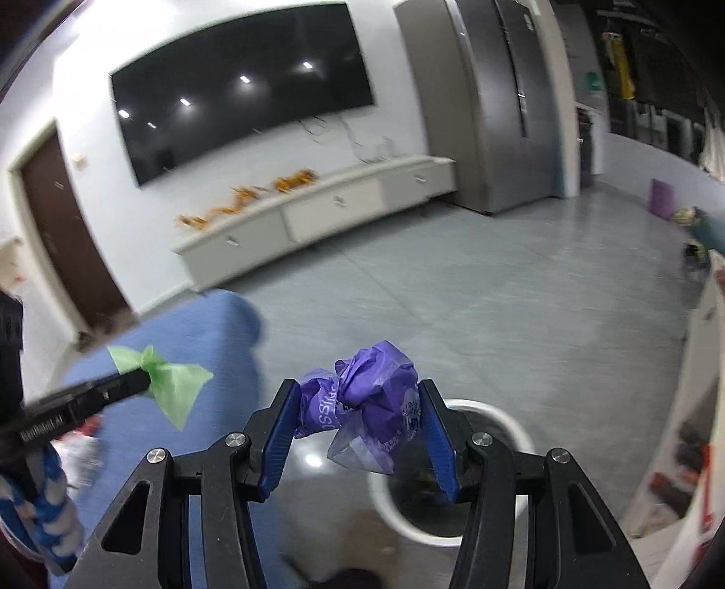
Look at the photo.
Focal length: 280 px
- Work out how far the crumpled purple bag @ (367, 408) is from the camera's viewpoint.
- The depth is 97 mm.
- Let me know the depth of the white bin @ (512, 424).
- That's 372 mm.
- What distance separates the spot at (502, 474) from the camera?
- Its depth is about 58 mm.
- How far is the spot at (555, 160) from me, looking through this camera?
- Somewhere near 1553 mm.
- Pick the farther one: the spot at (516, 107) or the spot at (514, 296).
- The spot at (516, 107) is more distant.
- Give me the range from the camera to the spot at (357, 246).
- It's 1609 mm away.
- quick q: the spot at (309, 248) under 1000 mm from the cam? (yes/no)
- no
